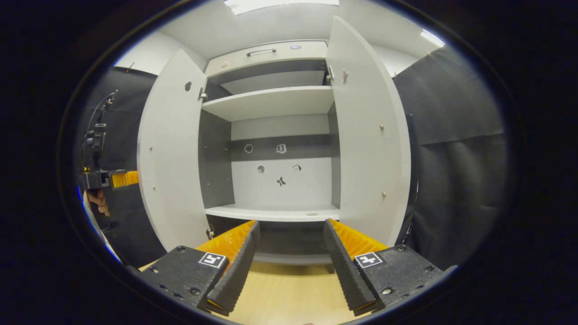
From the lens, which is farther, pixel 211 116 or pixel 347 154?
pixel 211 116

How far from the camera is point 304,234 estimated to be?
2.059ft

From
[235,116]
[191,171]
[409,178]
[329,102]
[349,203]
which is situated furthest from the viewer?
[235,116]

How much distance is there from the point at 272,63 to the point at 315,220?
638 millimetres

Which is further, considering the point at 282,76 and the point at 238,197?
the point at 238,197

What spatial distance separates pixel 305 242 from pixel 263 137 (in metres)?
0.613

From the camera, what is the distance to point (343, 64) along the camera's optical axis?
0.231 metres

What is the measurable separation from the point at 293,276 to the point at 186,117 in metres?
0.842

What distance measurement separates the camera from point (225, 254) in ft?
0.261

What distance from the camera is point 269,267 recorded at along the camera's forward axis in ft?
1.711

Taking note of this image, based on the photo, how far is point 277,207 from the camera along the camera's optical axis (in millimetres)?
632

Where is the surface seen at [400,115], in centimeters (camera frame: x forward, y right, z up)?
(11.7, 12.3, 6.4)

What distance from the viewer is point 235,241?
10.2 centimetres

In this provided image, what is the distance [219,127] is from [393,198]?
0.697 meters

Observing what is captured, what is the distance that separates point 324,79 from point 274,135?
39.2cm

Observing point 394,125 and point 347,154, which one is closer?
point 394,125

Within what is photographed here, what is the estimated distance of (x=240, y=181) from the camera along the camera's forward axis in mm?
740

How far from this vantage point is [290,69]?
448mm

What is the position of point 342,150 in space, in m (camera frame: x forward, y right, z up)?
(0.376, 0.142, 0.050)

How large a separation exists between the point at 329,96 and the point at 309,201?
1.796 ft

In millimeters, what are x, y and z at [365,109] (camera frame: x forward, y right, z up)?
(199, 124, 106)

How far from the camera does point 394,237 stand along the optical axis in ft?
0.413

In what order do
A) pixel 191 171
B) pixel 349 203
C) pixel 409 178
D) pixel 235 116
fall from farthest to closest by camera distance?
pixel 235 116 → pixel 191 171 → pixel 349 203 → pixel 409 178
